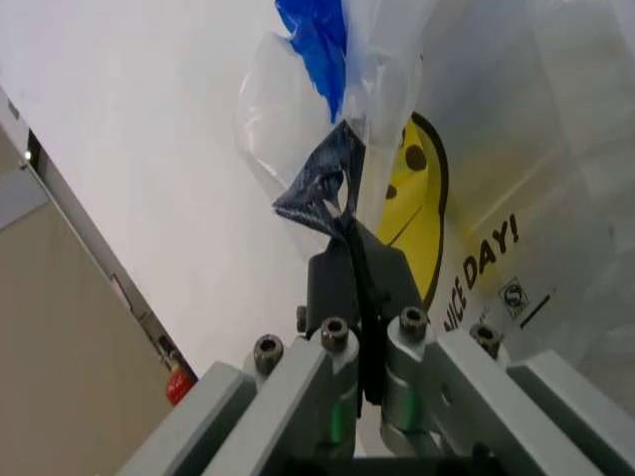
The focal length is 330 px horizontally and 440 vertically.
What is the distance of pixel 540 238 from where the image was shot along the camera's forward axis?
329mm

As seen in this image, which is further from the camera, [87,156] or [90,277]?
[90,277]

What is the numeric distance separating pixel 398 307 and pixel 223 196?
1.640 feet

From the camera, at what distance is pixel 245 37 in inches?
16.86

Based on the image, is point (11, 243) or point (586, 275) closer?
point (586, 275)

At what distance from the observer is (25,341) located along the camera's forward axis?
158.3cm

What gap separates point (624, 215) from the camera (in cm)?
29.3

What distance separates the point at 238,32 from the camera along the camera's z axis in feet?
1.412

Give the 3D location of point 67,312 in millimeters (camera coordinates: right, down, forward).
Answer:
(-1374, 309, 1758)

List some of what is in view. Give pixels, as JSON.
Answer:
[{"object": "yellow smiley", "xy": [419, 212]}, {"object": "blue handle", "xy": [319, 41]}]

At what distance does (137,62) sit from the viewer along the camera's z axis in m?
0.531

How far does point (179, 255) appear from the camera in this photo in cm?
68.3

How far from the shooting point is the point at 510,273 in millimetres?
336

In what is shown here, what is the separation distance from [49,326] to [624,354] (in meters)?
2.200

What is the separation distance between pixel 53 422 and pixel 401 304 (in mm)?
2104

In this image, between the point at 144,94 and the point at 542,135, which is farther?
the point at 144,94

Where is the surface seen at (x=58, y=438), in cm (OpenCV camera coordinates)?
(-128.4, 74.6, 158.2)

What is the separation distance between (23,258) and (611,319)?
226.9 cm
